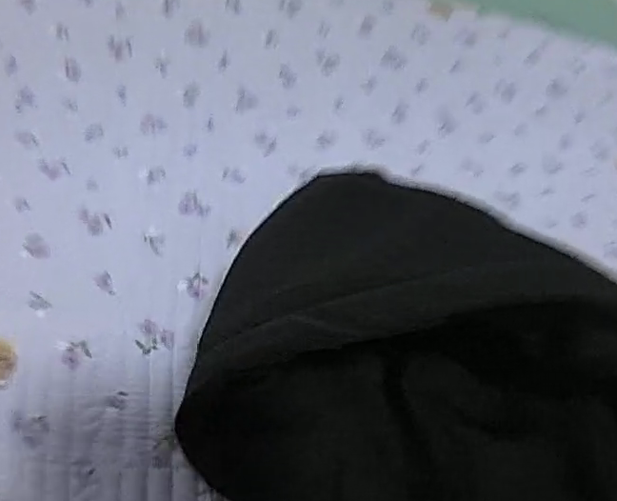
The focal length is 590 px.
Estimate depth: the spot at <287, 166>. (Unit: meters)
0.327 meters.
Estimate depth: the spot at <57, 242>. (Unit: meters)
0.266 meters.
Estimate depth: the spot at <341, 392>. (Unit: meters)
0.222 meters.
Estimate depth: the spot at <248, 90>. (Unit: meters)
0.354 meters.
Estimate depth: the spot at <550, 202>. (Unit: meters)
0.363 meters.
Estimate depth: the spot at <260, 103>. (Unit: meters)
0.351 meters.
